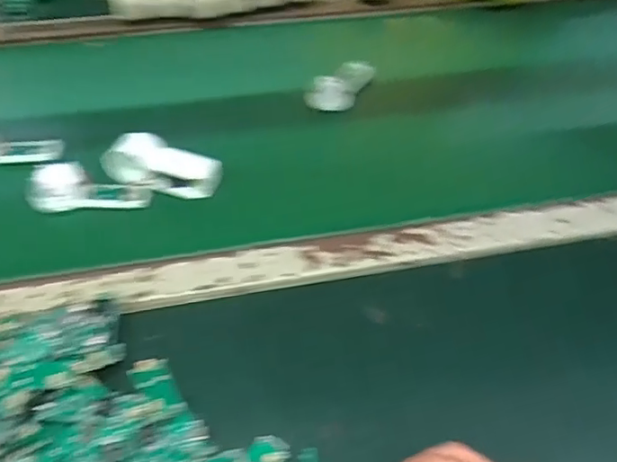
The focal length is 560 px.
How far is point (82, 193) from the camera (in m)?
0.49
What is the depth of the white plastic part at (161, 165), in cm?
52.6
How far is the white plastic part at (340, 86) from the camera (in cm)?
63.1
